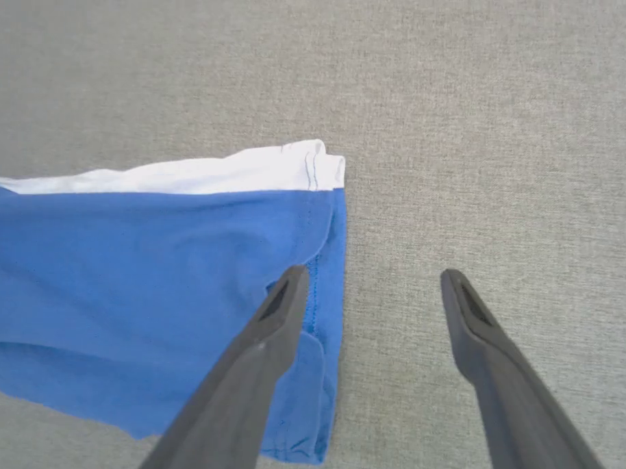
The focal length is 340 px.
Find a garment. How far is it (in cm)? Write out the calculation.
Position in the image: (101, 271)
Endpoints: (134, 168), (134, 435)
Apparent span = 435 - 168 = 267 px
Real span: about 14.4 cm
Depth = focal length * real span / apparent span = 340 * 14.4 / 267 = 18.3 cm
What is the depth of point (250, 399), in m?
0.070
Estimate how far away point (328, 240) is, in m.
0.170
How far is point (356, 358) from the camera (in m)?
0.164
